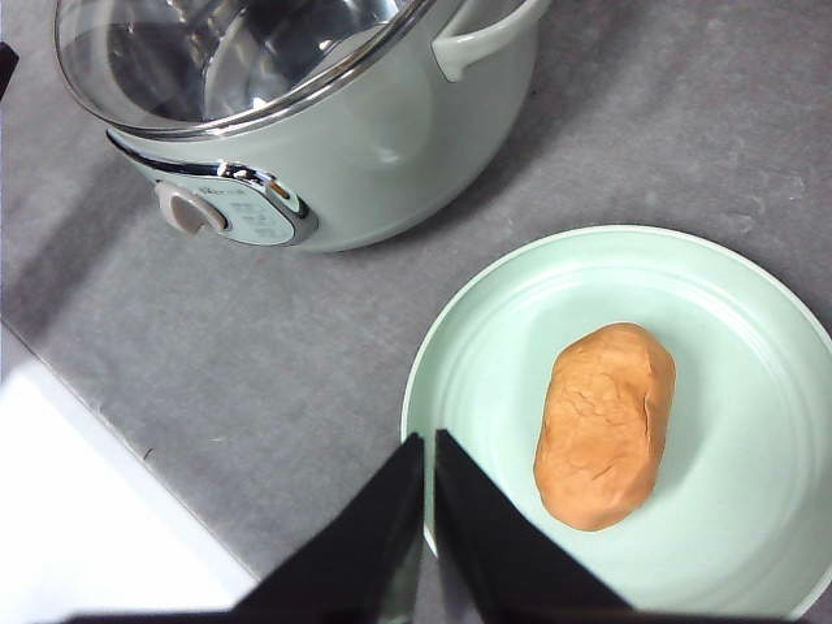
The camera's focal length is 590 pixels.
Tell me if the potato would slide into a 2.6 inches opening without touching the sides. -> Yes.
Measure the straight-line distance from the potato seen at (x=607, y=424) to the green plate seen at (x=728, y=299). -> Approximately 4.1 inches.
Which is the more faraway one, the potato or the green plate? -> The green plate.
